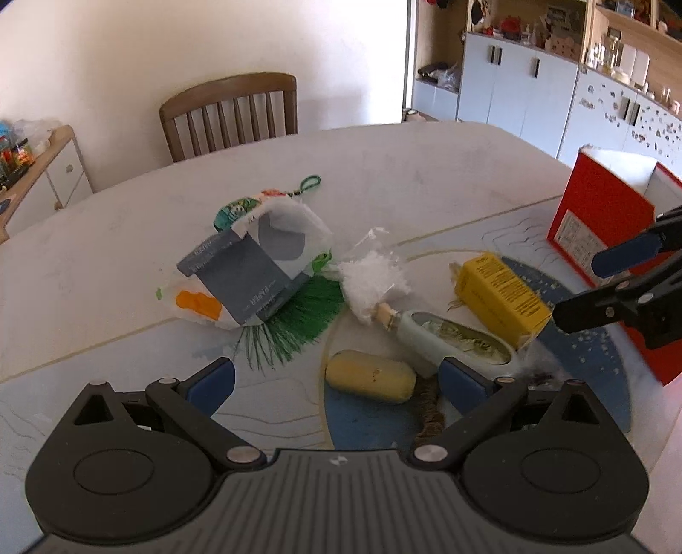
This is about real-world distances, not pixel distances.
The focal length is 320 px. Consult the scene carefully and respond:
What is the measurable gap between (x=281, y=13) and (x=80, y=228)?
95.7cm

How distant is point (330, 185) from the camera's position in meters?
0.350

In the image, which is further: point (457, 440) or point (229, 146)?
point (229, 146)

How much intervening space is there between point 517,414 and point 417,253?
20.4 centimetres

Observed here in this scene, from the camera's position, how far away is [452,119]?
2.403 metres

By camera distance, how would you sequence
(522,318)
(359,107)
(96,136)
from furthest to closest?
(359,107) > (96,136) > (522,318)

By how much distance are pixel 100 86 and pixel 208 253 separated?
102.1 centimetres

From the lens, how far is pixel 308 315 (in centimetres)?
22.4

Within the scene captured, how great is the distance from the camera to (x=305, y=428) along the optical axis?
6.62 inches

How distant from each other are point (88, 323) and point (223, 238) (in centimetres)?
16.7

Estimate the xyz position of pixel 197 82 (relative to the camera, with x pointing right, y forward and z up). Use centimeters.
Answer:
(-46.2, 82.0, 66.0)

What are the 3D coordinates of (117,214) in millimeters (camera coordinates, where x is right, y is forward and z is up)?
(-280, 329, 88)

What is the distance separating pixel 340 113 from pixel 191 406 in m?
1.286

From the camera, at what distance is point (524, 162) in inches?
16.98

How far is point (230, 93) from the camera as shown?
84.3cm

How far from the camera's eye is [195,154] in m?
0.921

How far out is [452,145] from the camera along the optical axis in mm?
450

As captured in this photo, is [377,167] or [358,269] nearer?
[358,269]

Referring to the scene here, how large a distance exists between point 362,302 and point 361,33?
3.925 ft

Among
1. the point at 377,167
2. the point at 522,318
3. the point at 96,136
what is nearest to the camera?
the point at 522,318

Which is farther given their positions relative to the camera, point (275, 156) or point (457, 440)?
point (275, 156)

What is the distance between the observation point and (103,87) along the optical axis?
25.84 inches

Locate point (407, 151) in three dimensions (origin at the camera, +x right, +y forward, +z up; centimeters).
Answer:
(9.9, 42.0, 18.7)
